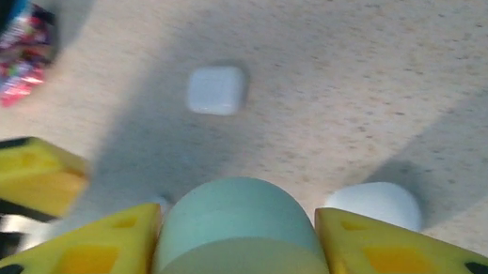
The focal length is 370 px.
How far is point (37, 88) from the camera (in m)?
0.542
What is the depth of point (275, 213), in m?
0.074
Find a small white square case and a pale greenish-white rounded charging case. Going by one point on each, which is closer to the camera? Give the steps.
Small white square case: pixel (215, 90), depth ≈ 32.8 cm
Pale greenish-white rounded charging case: pixel (240, 235), depth ≈ 6.7 cm
Compare the depths: 6.7 < 32.8
Closer to the camera: pale greenish-white rounded charging case
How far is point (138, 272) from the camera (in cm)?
6.3
